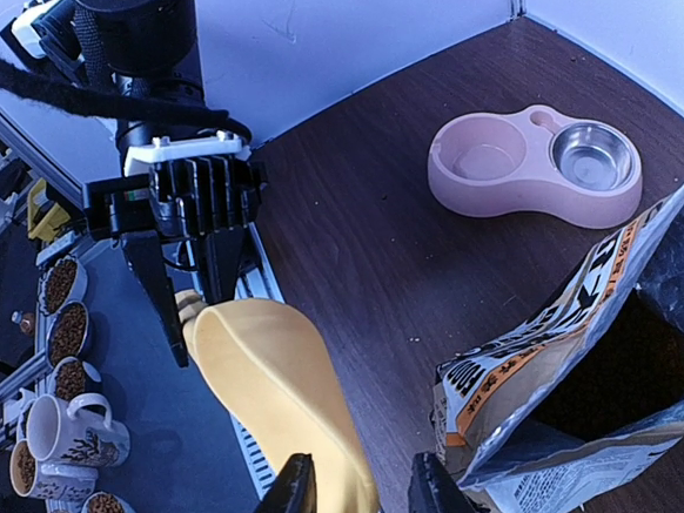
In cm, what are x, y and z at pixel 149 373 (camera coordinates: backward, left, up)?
(-54.4, 29.4, -17.9)

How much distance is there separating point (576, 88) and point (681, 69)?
7.86 inches

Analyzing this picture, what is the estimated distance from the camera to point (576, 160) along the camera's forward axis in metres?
0.48

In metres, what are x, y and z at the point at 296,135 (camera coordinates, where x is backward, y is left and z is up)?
(-0.705, 0.083, 0.221)

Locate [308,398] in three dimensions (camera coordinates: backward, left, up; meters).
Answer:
(-0.119, 0.011, -0.044)

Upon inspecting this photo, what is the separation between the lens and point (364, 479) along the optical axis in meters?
0.10

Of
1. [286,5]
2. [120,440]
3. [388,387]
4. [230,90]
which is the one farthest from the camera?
[230,90]

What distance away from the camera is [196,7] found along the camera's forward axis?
531 mm

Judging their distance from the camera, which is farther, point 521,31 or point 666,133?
point 521,31

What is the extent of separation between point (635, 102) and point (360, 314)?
1.874ft

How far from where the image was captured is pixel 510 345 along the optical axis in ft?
0.76

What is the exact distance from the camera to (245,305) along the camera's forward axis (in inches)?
5.84

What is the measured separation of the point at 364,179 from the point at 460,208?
0.526ft

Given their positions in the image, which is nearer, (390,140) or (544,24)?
(390,140)

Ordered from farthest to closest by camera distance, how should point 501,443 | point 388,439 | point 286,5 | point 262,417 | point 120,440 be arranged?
point 286,5
point 120,440
point 388,439
point 262,417
point 501,443

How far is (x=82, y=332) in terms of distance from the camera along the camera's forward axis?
586 mm

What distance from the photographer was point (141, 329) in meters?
0.59

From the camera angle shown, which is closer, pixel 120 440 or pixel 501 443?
pixel 501 443

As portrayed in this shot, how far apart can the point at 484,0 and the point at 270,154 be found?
57.9cm

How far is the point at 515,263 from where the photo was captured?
45.5 cm

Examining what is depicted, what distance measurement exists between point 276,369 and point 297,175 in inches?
21.67

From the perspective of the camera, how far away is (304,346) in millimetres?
140

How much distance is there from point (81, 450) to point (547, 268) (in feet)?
2.10
